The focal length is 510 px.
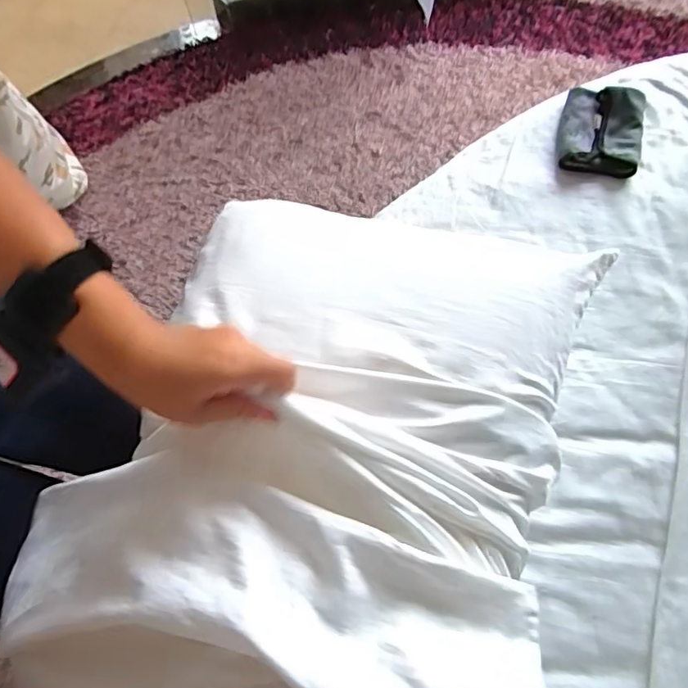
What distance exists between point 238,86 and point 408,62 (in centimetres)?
51.4

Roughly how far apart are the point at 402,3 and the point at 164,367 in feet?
5.321

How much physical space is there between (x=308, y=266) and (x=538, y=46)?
150.4cm

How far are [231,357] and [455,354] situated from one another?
0.596ft

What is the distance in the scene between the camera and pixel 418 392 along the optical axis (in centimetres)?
38.1

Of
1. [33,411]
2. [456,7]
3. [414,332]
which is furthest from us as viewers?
[456,7]

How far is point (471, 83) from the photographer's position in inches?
57.96

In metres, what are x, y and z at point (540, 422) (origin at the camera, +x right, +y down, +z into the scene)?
(0.160, 0.063, 0.416)

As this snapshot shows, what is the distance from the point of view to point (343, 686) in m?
0.285

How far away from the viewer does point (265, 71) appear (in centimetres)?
144.3

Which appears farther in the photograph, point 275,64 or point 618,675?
point 275,64

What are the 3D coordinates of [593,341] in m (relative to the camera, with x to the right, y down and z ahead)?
(0.297, -0.004, 0.604)

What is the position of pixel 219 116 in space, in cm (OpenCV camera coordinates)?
(-35.2, -64.6, 143.4)

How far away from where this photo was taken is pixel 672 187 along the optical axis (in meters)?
0.699

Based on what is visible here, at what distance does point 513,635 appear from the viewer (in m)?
0.328

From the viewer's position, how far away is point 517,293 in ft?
1.454

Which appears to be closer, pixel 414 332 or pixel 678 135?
pixel 414 332

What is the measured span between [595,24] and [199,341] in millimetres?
1852

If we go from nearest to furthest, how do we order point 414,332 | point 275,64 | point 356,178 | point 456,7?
point 414,332 < point 356,178 < point 275,64 < point 456,7

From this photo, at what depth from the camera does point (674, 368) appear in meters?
0.585

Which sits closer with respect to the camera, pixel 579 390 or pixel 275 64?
pixel 579 390

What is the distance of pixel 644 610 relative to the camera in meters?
0.491

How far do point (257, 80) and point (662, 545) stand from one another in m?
1.433
